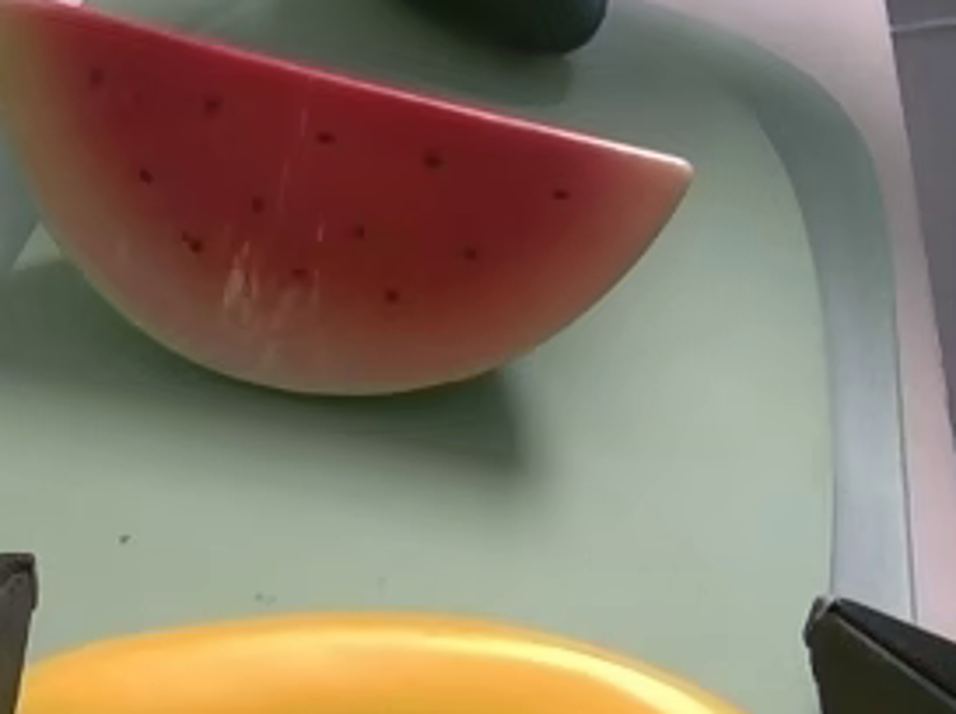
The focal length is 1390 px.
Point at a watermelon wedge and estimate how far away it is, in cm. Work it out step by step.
Location: (313, 232)
Edges: (14, 156), (594, 303)
Size in the image = sqrt((594 - 14)**2 + (303 - 156)**2) = 598 px
True size ~ 11.1 cm
Distance from the camera = focal length * true size / size in the image = 1390 * 11.1 / 598 = 25.8 cm
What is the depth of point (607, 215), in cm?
24.6
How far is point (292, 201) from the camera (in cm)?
25.2
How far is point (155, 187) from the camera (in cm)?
25.4
